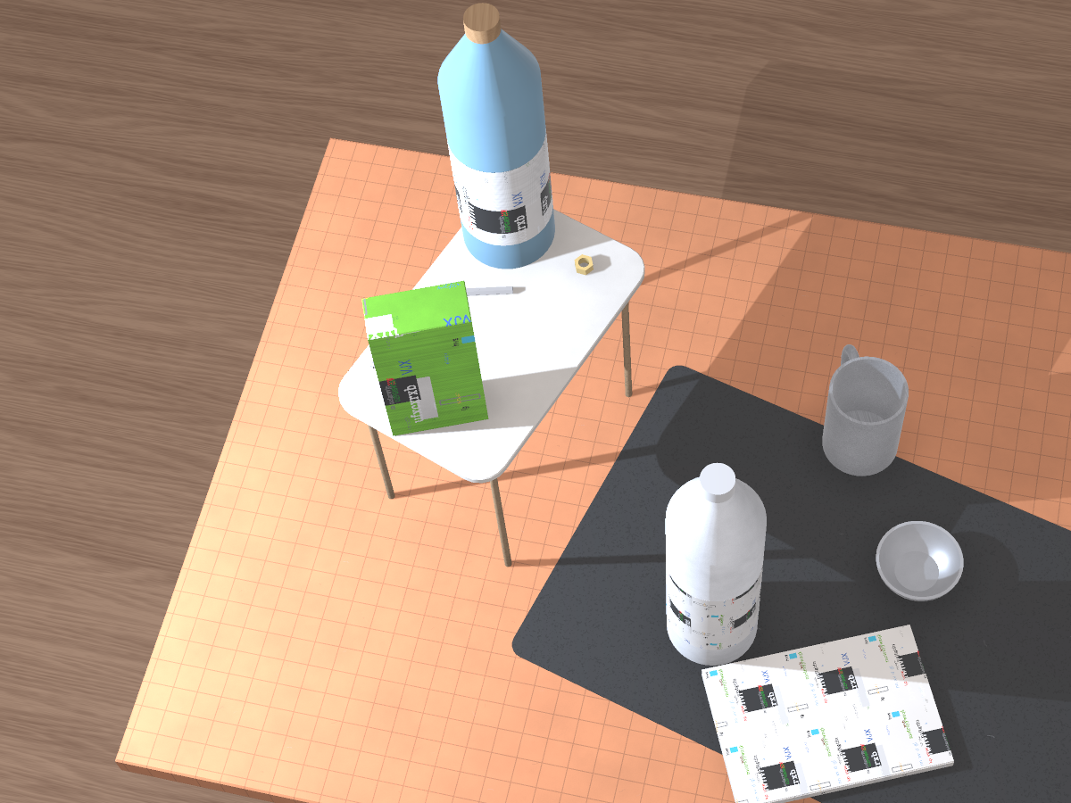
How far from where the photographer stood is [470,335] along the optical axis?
167.7cm

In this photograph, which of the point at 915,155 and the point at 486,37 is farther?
the point at 915,155

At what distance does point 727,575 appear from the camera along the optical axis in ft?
5.71

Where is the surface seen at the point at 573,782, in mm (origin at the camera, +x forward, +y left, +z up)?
(1878, -36, -357)

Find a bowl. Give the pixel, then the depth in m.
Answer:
(919, 560), 1.960 m

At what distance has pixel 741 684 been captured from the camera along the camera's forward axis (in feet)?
6.24

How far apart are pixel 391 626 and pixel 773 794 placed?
405 mm

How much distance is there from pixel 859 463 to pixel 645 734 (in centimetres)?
34.8

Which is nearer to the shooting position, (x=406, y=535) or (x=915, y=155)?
(x=406, y=535)

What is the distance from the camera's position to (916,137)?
126.41 inches

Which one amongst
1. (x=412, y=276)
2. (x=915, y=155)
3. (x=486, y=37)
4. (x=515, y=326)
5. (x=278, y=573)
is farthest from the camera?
(x=915, y=155)

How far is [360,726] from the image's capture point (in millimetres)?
1918

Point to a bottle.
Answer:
[497,143]

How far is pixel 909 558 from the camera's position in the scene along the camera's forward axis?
196.2cm

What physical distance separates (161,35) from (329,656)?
69.00 inches

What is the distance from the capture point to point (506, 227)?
5.983ft

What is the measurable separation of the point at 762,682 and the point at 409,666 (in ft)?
1.12

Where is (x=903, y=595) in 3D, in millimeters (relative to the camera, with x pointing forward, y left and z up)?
(1915, -352, -186)

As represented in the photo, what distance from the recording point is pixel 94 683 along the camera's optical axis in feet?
9.31
